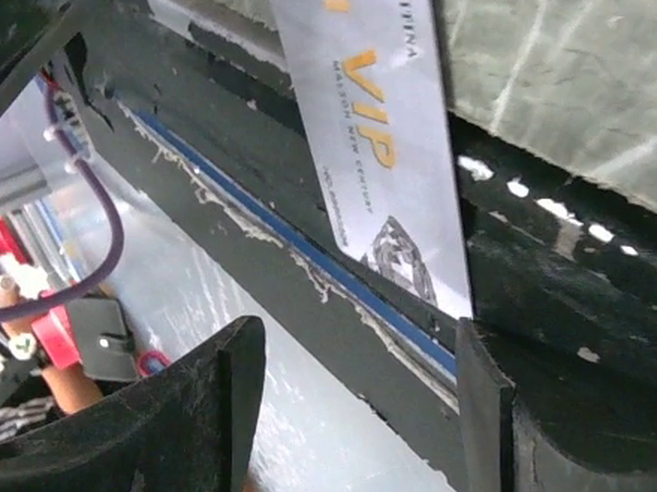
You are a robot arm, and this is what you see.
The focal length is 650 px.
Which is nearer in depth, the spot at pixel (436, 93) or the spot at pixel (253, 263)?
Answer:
spot at pixel (436, 93)
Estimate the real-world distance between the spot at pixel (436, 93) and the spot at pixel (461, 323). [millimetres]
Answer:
48
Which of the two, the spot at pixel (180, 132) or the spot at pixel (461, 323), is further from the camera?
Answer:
spot at pixel (180, 132)
